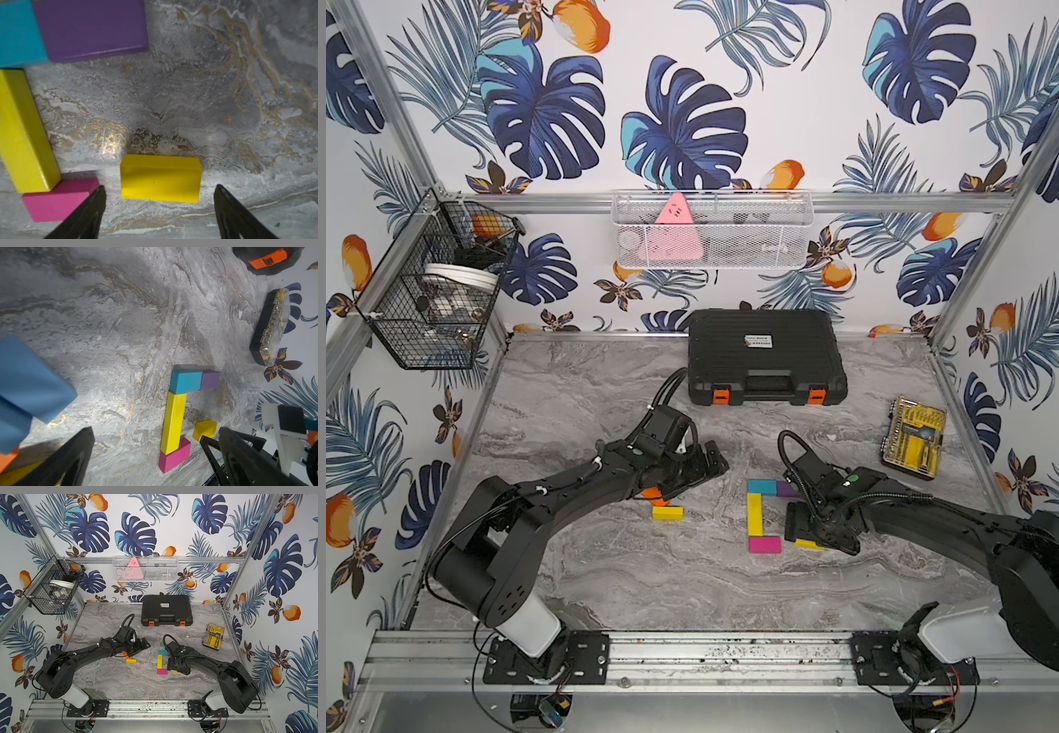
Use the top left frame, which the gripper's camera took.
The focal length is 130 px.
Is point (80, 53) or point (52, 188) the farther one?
point (52, 188)

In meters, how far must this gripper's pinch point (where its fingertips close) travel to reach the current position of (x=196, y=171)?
0.029

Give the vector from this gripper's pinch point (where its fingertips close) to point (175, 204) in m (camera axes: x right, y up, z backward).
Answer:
(0.014, -0.026, -0.031)

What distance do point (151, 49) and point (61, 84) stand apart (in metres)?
0.073

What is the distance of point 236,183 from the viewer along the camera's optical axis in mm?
117

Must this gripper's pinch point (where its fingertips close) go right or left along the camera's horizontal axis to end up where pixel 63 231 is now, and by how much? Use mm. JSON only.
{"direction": "left", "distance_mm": 45}

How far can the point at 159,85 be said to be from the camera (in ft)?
0.320

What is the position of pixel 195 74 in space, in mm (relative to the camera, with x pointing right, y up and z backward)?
(26, 30, -94)

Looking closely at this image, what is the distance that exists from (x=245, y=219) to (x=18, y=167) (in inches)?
6.19

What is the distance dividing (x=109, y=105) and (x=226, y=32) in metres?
0.095

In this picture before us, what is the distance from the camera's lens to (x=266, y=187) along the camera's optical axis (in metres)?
0.116

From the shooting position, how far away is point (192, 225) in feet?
0.437

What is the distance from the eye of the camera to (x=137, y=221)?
0.136 metres

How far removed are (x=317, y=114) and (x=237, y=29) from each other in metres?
0.085

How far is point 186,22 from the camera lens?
0.281 ft

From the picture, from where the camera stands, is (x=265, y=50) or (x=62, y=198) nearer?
(x=265, y=50)

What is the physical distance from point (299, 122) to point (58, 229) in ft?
0.533

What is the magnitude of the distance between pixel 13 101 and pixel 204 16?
139mm

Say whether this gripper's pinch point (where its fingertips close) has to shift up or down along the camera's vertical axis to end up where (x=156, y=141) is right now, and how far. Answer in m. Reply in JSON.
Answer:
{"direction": "up", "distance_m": 0.033}

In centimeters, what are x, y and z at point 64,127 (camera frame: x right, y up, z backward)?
(-7.8, -0.6, -11.2)

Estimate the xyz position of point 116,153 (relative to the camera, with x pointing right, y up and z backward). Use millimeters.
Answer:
(-36, -27, -115)

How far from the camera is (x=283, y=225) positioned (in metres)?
0.126

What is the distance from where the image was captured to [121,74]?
97mm

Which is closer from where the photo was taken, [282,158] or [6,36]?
[6,36]

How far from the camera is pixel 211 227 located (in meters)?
0.132
